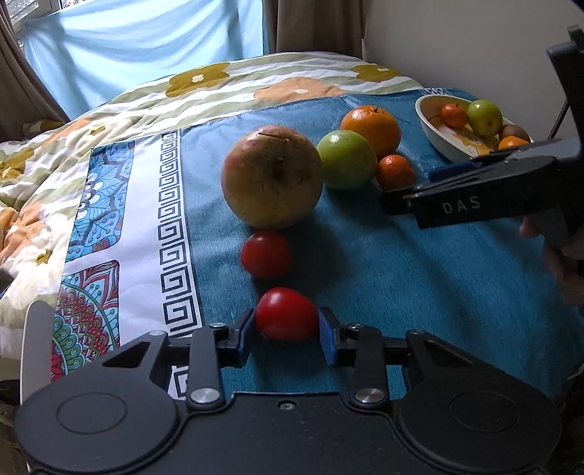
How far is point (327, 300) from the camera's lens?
0.573ft

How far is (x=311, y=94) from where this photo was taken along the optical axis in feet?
2.65

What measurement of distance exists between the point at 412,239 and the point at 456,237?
0.139ft

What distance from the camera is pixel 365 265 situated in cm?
19.1

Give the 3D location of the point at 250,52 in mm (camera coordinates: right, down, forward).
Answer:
(-231, -1064, 1338)

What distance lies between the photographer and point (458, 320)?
0.16 m

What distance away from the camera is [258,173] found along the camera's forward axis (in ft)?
0.56

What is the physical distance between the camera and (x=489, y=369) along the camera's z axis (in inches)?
2.40

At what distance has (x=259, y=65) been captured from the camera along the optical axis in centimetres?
99.7

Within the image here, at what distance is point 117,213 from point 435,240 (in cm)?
28.6

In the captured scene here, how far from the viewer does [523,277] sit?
172 millimetres

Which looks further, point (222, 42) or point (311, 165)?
point (222, 42)

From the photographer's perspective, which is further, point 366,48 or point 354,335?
point 366,48

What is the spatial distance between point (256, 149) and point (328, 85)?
854 millimetres

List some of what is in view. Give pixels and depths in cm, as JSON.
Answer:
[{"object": "large brownish apple", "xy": [272, 176], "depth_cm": 17.3}, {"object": "small mandarin", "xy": [395, 171], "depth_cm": 21.5}, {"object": "red tomato", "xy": [287, 313], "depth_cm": 13.7}, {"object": "green apple", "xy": [347, 159], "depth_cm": 20.9}, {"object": "blue cloth", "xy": [423, 277], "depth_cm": 18.2}]

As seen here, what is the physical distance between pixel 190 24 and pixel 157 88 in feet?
1.69

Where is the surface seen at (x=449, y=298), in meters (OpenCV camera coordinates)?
(0.110, 0.041, 0.169)

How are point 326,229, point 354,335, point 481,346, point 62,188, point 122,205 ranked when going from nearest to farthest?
point 354,335 → point 481,346 → point 326,229 → point 122,205 → point 62,188
